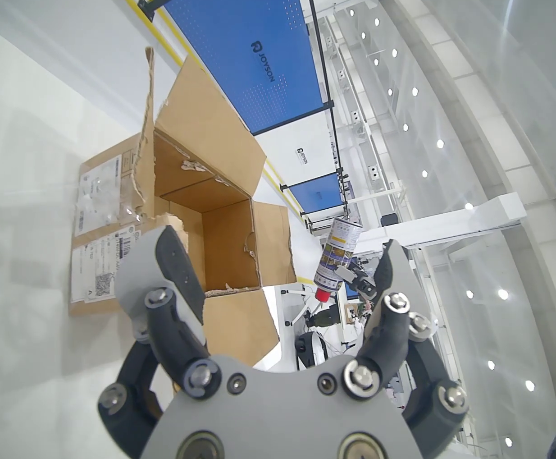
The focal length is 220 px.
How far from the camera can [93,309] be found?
25.5cm

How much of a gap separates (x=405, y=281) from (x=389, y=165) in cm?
730.7

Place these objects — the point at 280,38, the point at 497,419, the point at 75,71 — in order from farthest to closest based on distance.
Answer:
the point at 497,419 → the point at 280,38 → the point at 75,71

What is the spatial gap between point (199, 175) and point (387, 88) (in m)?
7.770

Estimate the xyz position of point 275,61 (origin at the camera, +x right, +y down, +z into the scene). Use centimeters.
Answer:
(-2.3, -151.2, 190.7)

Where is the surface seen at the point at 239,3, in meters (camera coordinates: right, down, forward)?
(-0.289, -1.651, 1.495)

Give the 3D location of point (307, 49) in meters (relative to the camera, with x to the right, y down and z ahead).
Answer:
(0.252, -1.552, 1.800)

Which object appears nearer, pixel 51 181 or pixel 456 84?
pixel 51 181

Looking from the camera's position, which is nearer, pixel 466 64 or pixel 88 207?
pixel 88 207

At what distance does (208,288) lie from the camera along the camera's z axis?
555 millimetres

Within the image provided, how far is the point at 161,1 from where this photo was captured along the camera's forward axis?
4.652 ft

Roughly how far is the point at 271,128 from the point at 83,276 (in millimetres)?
2725

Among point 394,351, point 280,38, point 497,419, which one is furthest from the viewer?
point 497,419

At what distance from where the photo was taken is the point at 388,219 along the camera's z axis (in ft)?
19.546

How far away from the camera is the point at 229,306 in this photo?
0.369 m

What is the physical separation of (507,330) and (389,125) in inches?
235.94

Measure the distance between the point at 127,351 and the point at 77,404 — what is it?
8.7cm

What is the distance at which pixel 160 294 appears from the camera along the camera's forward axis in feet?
0.245

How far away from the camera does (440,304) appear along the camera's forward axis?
5308mm

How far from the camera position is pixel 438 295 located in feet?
17.687

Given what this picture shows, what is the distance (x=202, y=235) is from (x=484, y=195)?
6.162 metres

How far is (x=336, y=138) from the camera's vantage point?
9.316 ft
